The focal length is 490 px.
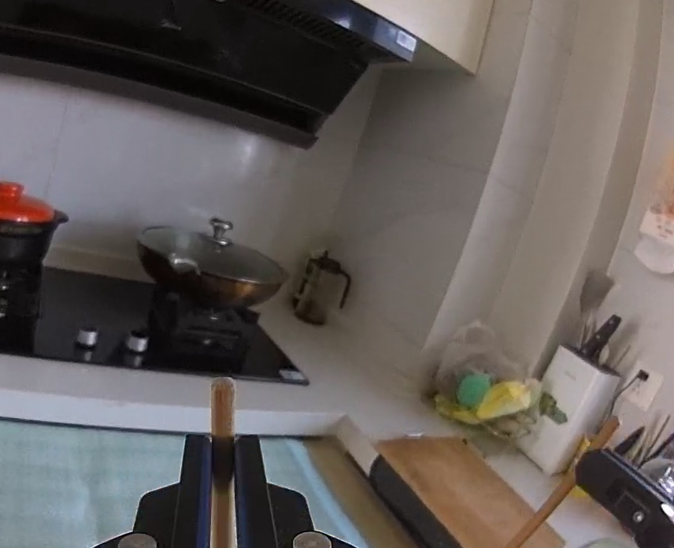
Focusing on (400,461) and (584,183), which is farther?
(584,183)

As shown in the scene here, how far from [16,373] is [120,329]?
10.55 inches

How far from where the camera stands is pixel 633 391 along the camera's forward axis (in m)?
0.943

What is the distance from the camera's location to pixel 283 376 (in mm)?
905

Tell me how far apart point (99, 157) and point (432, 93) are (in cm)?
82.3

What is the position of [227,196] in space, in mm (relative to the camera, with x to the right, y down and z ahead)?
(-276, -203, 1230)

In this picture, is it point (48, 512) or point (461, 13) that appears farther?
point (461, 13)

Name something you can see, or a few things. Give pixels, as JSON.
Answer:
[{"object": "wooden chopstick", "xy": [221, 410]}]

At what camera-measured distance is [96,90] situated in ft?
2.974

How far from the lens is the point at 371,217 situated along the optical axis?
1.286m

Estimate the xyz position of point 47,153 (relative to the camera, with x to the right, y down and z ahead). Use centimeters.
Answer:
(-64.4, -29.6, 95.3)

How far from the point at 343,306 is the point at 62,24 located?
963 mm

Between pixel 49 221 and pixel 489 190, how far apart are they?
0.871 meters

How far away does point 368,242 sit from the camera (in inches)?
50.26

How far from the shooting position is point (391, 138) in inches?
49.83

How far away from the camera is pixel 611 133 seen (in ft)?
3.074

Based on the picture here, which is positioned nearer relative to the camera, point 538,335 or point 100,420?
point 100,420

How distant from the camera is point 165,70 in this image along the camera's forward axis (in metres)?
0.956
